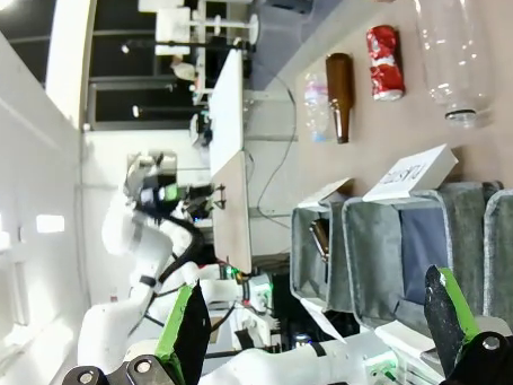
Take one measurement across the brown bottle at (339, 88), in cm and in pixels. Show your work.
Physical size ≈ 20.1 cm
Endpoints: (339, 53), (339, 142)
Apparent size = 142 - 53 = 89 px
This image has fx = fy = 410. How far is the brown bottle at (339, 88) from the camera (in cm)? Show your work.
Depth = focal length · physical size / apparent size = 410 · 20.1 / 89 = 92.6 cm
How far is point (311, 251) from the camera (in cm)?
103.3
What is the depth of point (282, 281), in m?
2.015
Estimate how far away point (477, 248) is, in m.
0.458
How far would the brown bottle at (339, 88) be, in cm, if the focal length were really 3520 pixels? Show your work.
Depth = focal length · physical size / apparent size = 3520 · 20.1 / 89 = 795.0 cm
